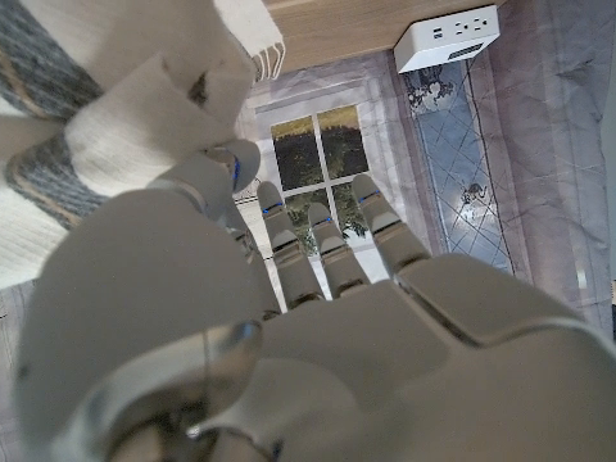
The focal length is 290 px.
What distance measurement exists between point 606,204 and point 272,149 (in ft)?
1.998

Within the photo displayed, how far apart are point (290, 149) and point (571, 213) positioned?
0.524 metres

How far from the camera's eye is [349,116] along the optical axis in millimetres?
559

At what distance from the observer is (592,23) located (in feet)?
1.838

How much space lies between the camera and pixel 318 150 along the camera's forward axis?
552 millimetres

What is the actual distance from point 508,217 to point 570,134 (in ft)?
0.534

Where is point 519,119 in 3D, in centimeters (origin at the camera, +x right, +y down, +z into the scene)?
(38.6, -18.9, 58.6)

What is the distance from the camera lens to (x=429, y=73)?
584 mm

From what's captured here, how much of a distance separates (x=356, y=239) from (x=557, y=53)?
45.9cm

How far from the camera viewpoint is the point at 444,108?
23.11 inches

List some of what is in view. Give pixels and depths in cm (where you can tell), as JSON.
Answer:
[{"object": "white power strip", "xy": [448, 39], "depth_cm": 50.3}, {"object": "cloth", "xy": [25, 143]}]

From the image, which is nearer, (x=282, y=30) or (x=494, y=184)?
(x=282, y=30)

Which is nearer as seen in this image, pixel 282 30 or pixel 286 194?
pixel 282 30

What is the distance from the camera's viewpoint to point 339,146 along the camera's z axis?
556 millimetres

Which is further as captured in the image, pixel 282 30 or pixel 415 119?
pixel 415 119

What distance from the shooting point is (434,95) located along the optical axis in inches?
23.03

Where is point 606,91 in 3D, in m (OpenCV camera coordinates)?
(0.519, -0.224, 0.577)

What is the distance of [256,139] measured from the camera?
0.543m
